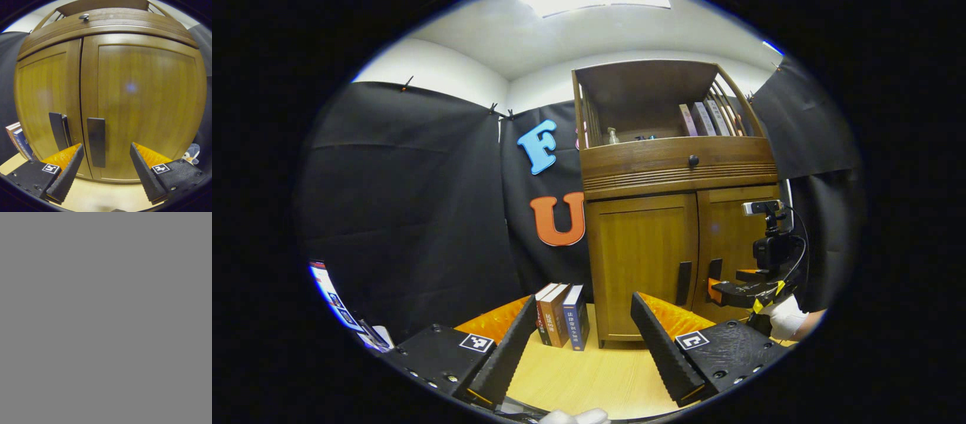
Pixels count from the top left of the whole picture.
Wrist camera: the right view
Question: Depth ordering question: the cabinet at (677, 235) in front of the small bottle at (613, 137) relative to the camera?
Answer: Yes.

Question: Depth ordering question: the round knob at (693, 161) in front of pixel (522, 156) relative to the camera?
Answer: Yes.

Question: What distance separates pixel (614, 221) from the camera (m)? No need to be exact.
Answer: Estimated at 0.45 m.

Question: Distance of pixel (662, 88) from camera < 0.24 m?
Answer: No.

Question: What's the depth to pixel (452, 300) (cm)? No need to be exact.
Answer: About 58 cm.

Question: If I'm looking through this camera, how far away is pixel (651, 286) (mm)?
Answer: 436 mm from the camera.

